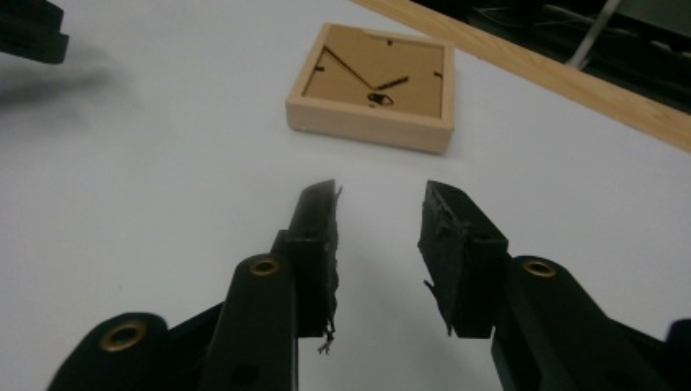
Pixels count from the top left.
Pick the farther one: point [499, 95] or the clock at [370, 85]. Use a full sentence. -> Between point [499, 95] and the clock at [370, 85], the one lying at greater depth is point [499, 95].
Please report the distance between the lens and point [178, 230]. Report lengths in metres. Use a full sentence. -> In camera coordinates, point [178, 230] has a depth of 0.219 m.
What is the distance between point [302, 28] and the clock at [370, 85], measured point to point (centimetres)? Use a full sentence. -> A straight line from point [302, 28] to the clock at [370, 85] would be 15.3 cm long.
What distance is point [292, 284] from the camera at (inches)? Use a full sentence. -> In camera coordinates, point [292, 284] has a depth of 2.6 in.
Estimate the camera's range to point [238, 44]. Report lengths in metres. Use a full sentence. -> Point [238, 44] appears at a camera distance of 0.352 m.
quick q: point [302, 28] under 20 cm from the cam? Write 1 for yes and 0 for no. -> 0
